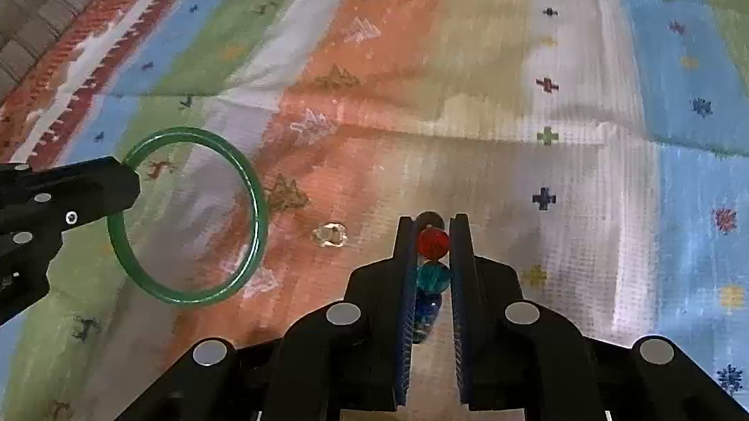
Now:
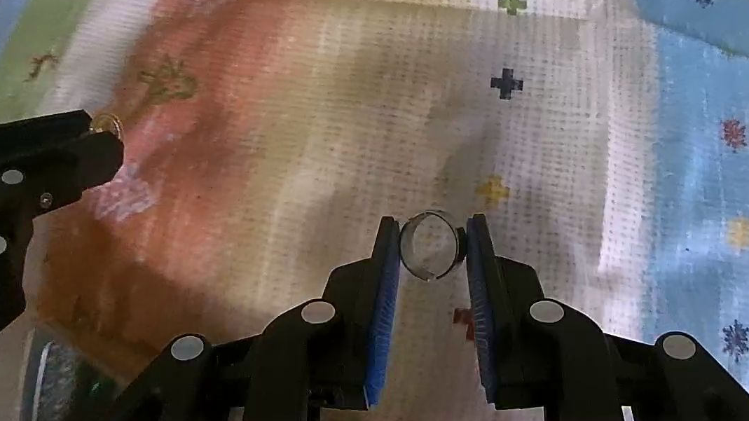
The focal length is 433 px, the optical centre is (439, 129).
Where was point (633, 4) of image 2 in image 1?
[642, 125]
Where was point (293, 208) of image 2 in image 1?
hidden
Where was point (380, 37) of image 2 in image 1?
[449, 166]
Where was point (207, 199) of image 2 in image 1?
[322, 283]
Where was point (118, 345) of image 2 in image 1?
hidden
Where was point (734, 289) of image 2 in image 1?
[727, 340]
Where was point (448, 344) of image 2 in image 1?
hidden
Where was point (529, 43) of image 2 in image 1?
[560, 166]
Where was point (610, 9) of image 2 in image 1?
[622, 133]
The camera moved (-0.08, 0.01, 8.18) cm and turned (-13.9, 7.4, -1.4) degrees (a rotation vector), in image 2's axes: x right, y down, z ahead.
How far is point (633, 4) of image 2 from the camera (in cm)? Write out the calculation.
In image 1: (642, 125)
Lens distortion: too large to triangulate
Depth by eye ≈ 24.8 cm
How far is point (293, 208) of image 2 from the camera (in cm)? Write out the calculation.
In image 1: hidden, so can't triangulate
Depth by eye ≈ 18.8 cm
